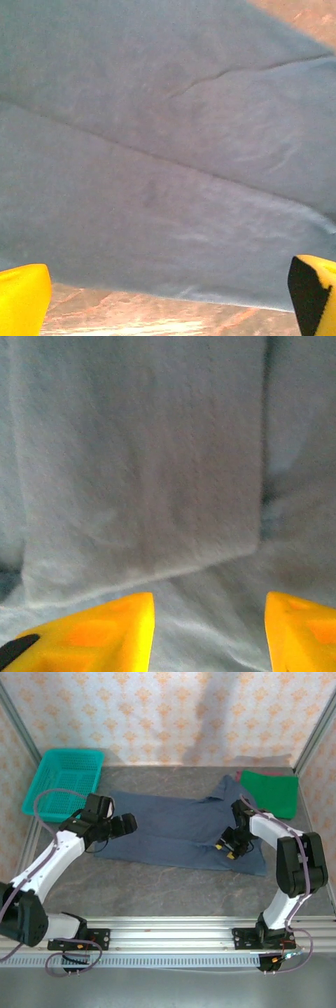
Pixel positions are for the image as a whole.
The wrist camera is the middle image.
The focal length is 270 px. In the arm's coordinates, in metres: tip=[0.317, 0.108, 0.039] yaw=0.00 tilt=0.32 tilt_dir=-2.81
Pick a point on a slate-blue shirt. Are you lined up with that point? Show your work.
Slate-blue shirt: pixel (135, 477)
Spot straight below the gripper: (225, 563)
Offset right in the image: about -0.035 m
Offset up in the image: about 0.035 m
Image right, in the arm's axes = (cos(yaw), sin(yaw)) = (cos(0.00), sin(0.00)) = (1.000, 0.000)
Image up, in the arm's axes = (-sin(yaw), cos(yaw)) = (0.000, 1.000)
Move = offset right * image right + offset up * image up = -0.035 * (1.000, 0.000) + 0.035 * (0.000, 1.000) = (-0.035, 0.035) m
Target = tip + move = (0.317, 0.108) + (-0.035, 0.035) = (0.282, 0.143) m
Length of the move = sqrt((-0.035)^2 + 0.035^2) = 0.049 m
Lined up (within 0.02 m)? 0.049 >= 0.02, so no
